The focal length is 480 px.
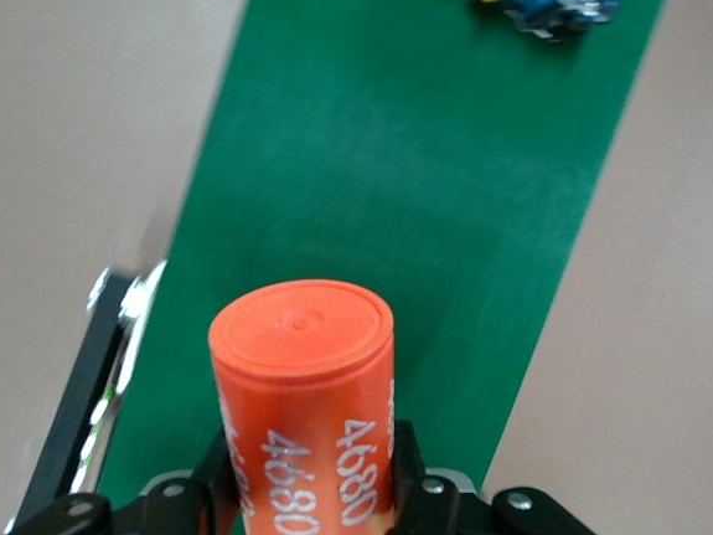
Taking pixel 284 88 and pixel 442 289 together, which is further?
pixel 442 289

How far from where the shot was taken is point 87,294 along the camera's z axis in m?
0.23

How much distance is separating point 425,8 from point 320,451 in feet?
0.49

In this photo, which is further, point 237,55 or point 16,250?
point 16,250

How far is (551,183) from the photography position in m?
0.19

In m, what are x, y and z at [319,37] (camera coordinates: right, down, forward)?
(-0.013, -0.079, 0.164)

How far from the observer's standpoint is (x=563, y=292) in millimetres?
280

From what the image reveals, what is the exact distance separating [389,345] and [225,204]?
85 mm

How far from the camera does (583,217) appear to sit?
190 mm

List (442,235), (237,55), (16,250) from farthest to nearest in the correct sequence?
(16,250), (442,235), (237,55)

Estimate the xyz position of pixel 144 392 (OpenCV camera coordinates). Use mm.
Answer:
(-78, 46, 174)

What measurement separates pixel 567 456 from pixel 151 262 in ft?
0.88

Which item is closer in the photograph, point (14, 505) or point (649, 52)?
point (14, 505)

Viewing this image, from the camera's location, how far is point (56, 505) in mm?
106

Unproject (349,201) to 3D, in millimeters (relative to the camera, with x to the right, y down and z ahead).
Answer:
(-3, -24, 175)

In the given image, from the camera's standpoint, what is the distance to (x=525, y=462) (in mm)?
292

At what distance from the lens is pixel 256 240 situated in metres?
0.17

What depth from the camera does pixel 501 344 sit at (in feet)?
0.64

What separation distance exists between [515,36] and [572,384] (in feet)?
0.67

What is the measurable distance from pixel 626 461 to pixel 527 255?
20.2 centimetres

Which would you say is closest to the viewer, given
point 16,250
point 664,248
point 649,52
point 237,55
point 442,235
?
point 237,55

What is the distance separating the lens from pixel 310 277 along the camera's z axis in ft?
0.58

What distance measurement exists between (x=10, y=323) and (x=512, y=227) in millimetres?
235
